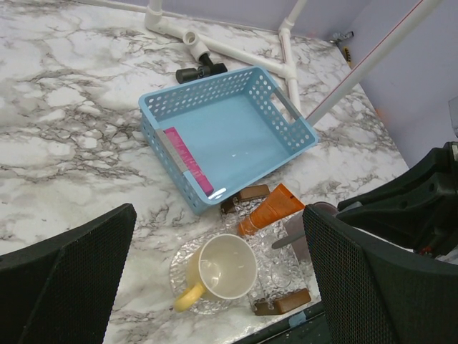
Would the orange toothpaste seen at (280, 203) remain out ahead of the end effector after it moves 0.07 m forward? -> Yes.
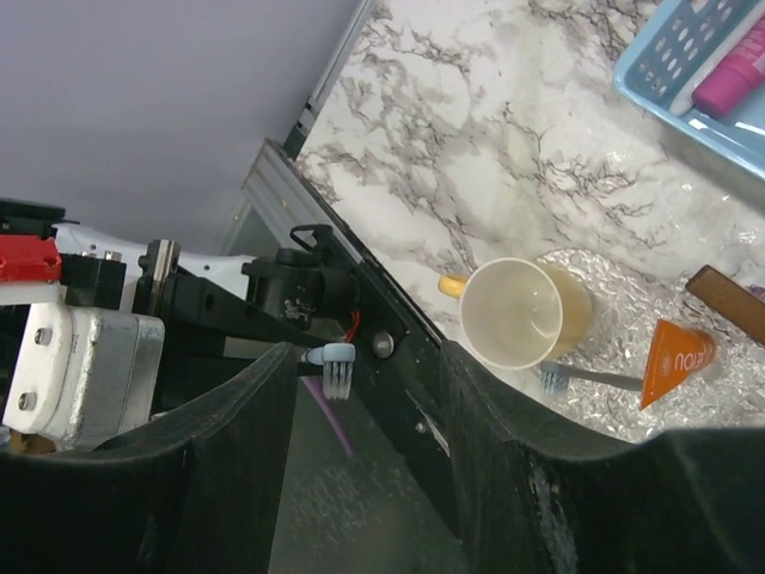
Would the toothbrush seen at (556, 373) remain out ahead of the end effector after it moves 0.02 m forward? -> Yes.
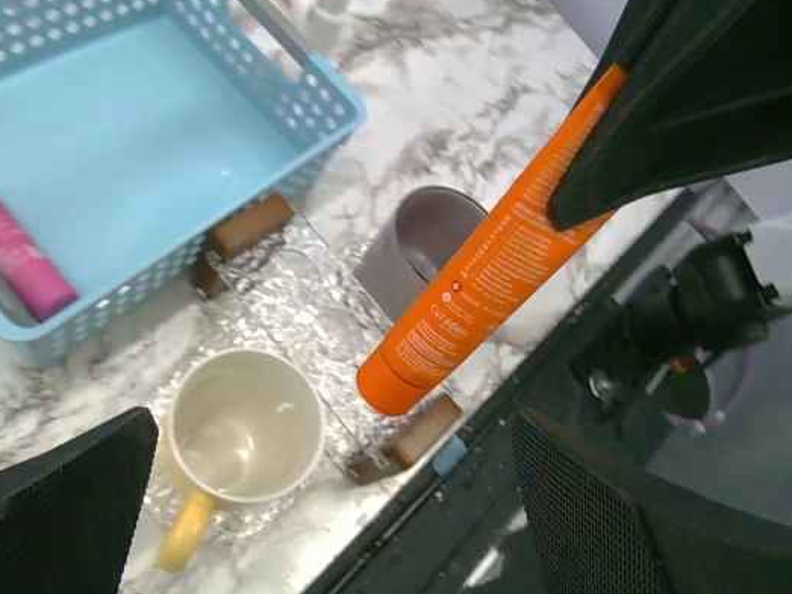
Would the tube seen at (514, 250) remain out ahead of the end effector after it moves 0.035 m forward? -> Yes.
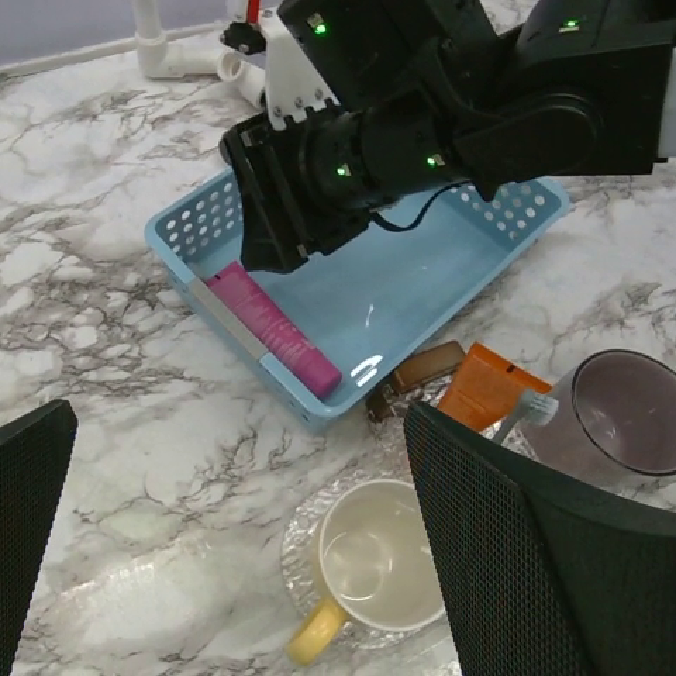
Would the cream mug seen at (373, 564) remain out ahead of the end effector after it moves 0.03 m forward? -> Yes.
